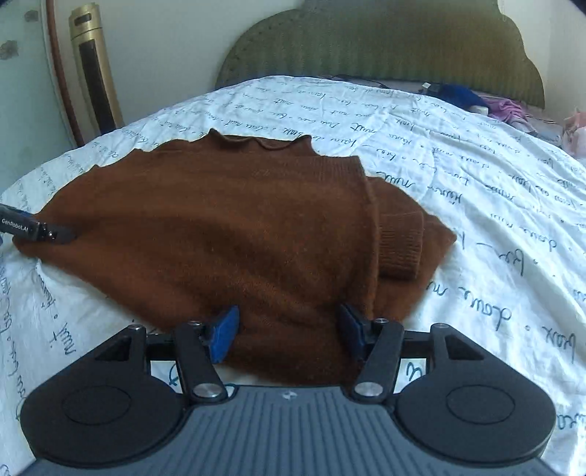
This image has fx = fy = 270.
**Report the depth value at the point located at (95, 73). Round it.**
67cm.

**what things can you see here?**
a brown garment, a patterned bedsheet, a headboard, gripper fingers

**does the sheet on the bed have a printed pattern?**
yes, it has small dark markings printed all over it.

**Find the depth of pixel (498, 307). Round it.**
15cm.

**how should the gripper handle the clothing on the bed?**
pinch the fabric gently and lift slowly

